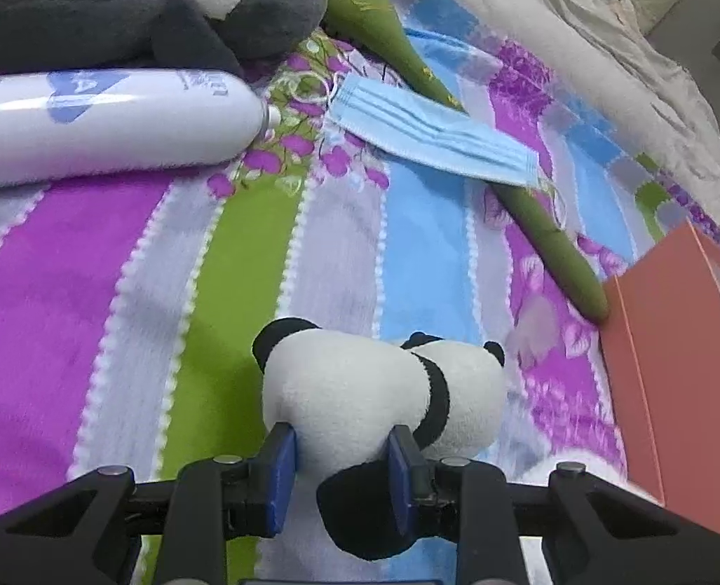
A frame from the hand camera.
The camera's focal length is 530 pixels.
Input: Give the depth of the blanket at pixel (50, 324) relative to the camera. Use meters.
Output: 0.204 m.
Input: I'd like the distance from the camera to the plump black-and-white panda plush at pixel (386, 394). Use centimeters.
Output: 15.4 cm.
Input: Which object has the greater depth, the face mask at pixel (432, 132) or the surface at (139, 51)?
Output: The face mask at pixel (432, 132).
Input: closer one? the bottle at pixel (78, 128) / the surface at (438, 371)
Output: The surface at (438, 371).
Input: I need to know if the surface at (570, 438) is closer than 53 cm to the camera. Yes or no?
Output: Yes.
